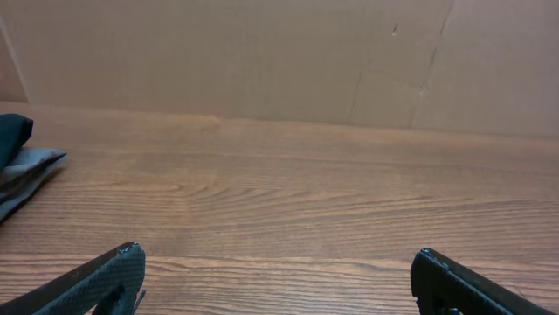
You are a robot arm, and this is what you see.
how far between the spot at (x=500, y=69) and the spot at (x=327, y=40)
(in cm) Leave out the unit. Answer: 39.4
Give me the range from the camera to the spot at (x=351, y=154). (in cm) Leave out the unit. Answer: 52.1
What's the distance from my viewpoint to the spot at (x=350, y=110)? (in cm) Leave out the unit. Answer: 63.1
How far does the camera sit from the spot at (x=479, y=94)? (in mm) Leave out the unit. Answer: 636
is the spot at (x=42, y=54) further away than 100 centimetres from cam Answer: no
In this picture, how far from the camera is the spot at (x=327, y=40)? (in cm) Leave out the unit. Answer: 55.4
